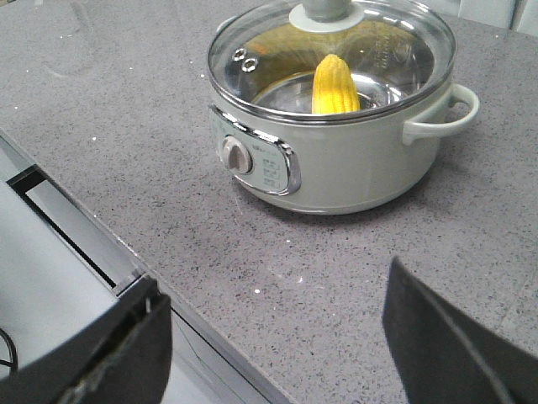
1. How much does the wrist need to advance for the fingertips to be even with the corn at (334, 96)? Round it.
~33 cm.
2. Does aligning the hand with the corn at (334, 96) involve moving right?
Yes.
